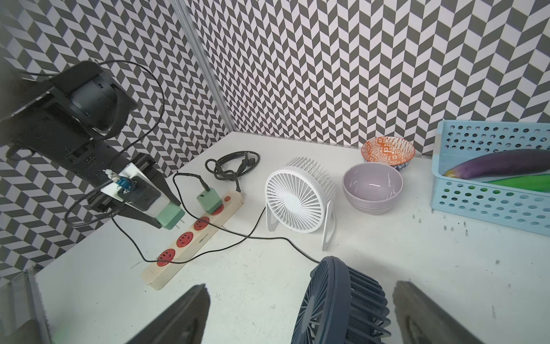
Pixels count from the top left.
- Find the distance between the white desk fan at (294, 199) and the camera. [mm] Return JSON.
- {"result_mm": 337}
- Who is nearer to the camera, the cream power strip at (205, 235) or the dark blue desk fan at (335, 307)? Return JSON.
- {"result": "dark blue desk fan"}
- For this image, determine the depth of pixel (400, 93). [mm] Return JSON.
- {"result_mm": 452}
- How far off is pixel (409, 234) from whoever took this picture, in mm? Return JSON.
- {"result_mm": 350}
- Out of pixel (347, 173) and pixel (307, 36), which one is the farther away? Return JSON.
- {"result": "pixel (307, 36)"}
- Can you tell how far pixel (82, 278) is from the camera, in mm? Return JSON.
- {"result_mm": 427}
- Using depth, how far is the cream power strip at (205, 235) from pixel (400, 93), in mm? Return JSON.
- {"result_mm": 546}
